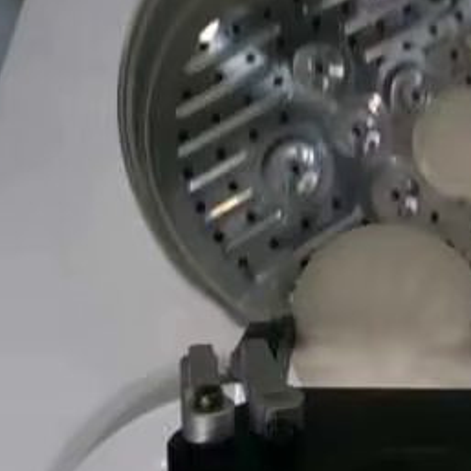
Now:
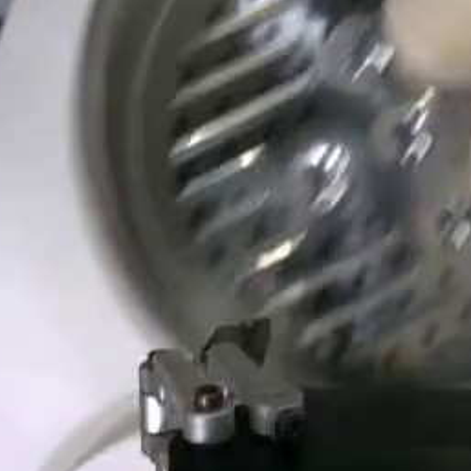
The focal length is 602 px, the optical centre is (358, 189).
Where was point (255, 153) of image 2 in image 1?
[242, 153]
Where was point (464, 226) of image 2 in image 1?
[411, 200]
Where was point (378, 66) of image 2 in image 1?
[336, 80]
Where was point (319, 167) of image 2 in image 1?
[294, 161]
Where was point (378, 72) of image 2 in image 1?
[336, 84]
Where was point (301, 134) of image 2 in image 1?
[278, 136]
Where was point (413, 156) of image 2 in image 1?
[368, 148]
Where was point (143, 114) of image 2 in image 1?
[154, 127]
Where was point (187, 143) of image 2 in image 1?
[189, 149]
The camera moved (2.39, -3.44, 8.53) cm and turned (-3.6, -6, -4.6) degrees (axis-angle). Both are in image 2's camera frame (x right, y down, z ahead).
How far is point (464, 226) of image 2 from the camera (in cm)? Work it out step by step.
Same point in image 1: (411, 200)
Lens distortion: small
Without the rotation = (411, 200) rotated by (3.6, 6, 4.6) degrees = (476, 169)
Disparity in y = 169 - 226 = -57 px
Pixels from centre = 169 - 189 = -20 px
Depth = (focal length × move down - pixels from centre × move ahead) / disparity = (602 × (-3.44) - (-20) × 8.53) / (-57) = (-2070.88 - (-170.6)) / (-57) = -1900.28 / (-57) = 33.3 cm
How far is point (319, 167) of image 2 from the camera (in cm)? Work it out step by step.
Same point in image 1: (294, 161)
Lens distortion: small
Without the rotation = (294, 161) rotated by (3.6, 6, 4.6) degrees = (361, 121)
Disparity in y = 121 - 167 = -46 px
Pixels from centre = 121 - 189 = -68 px
Depth = (focal length × move down - pixels from centre × move ahead) / disparity = (602 × (-3.44) - (-68) × 8.53) / (-46) = (-2070.88 - (-580.04)) / (-46) = -1490.84 / (-46) = 32.4 cm
